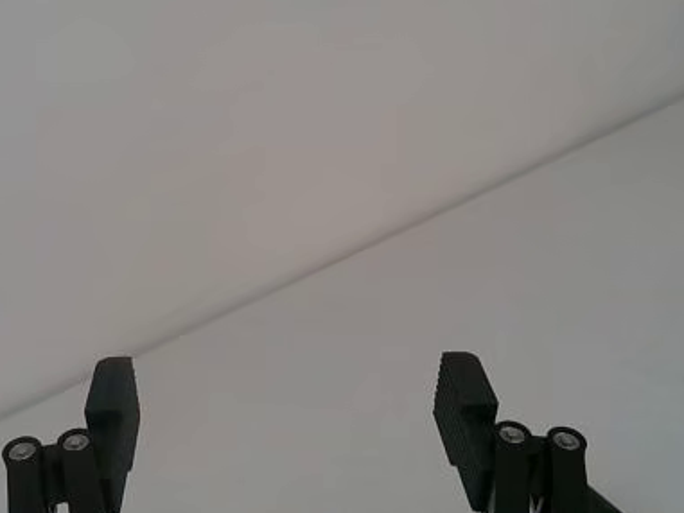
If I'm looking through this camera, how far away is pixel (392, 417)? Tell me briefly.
The camera sees pixel (392, 417) at a depth of 0.396 m.
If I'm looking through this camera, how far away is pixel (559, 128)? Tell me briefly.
The camera sees pixel (559, 128) at a depth of 0.686 m.
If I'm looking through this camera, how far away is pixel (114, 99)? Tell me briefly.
The camera sees pixel (114, 99) at a depth of 0.404 m.
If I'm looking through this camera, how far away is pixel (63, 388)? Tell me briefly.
The camera sees pixel (63, 388) at a depth of 0.438 m.
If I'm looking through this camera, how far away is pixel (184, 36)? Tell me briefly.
The camera sees pixel (184, 36) at a depth of 0.421 m.
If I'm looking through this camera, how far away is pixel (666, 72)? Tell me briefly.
The camera sees pixel (666, 72) at a depth of 0.757 m.
